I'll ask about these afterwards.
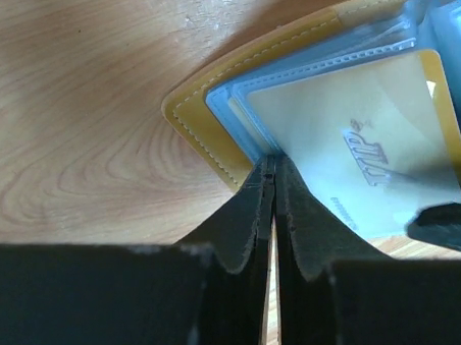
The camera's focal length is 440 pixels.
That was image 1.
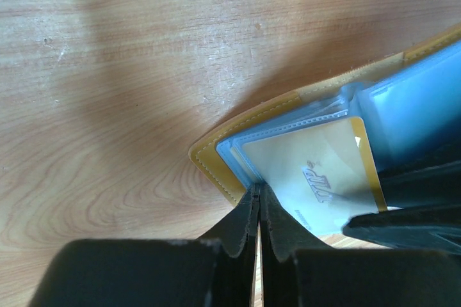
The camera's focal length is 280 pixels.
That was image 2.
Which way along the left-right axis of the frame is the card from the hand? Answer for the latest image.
right
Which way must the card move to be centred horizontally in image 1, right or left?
left
